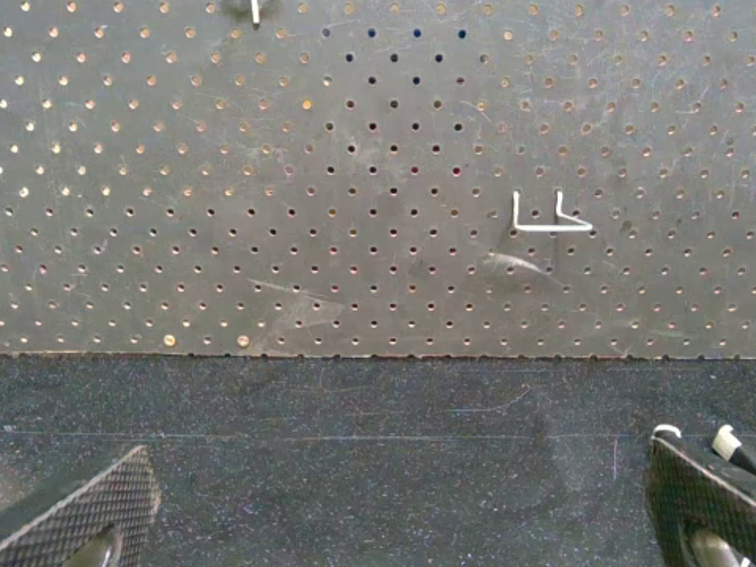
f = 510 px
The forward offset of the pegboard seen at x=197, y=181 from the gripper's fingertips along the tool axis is 9.3 inches.
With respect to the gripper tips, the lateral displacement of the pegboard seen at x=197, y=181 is 5.3 inches left.
